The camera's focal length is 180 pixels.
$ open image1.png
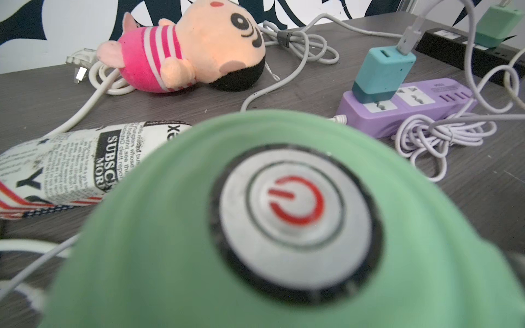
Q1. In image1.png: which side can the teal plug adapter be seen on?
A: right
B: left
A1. A

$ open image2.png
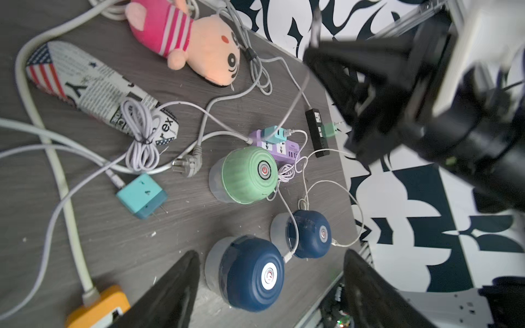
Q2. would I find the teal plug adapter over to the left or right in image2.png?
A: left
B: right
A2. A

